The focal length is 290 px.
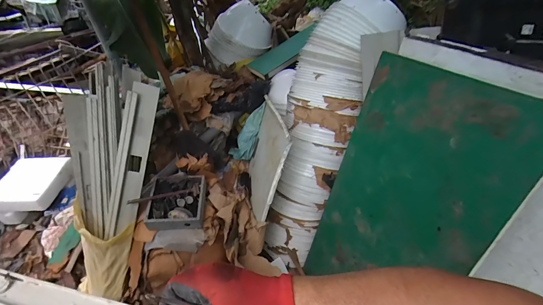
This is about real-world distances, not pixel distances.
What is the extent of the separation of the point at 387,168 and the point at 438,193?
7.70 inches

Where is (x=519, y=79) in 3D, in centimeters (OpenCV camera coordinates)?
(60.4, -17.7, 72.0)

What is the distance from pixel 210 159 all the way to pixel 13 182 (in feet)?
6.00

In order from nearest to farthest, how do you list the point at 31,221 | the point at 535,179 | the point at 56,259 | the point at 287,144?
the point at 535,179
the point at 287,144
the point at 56,259
the point at 31,221

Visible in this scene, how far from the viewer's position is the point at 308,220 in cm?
147.4

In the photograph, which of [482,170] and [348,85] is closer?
[482,170]

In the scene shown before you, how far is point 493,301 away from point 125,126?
122.7 cm

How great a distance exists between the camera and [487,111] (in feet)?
2.50

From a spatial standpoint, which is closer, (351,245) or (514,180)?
(514,180)

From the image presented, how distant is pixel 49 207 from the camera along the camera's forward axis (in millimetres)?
2173

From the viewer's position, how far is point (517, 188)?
2.383 ft

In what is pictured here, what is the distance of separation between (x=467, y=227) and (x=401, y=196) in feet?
0.72

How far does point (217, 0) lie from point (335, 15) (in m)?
1.21

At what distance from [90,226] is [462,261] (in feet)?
4.84

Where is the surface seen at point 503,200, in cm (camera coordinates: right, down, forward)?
(58.8, 12.2, 74.7)

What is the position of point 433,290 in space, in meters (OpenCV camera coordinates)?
(0.173, 0.148, 0.312)

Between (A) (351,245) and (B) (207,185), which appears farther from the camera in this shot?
(B) (207,185)

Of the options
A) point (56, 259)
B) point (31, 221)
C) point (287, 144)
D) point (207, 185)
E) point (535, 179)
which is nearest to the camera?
point (535, 179)

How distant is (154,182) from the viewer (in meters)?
1.44

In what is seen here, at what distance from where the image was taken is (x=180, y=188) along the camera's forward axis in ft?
4.59

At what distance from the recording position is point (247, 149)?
1637mm

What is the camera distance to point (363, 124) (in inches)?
43.44

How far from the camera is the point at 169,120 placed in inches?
58.87
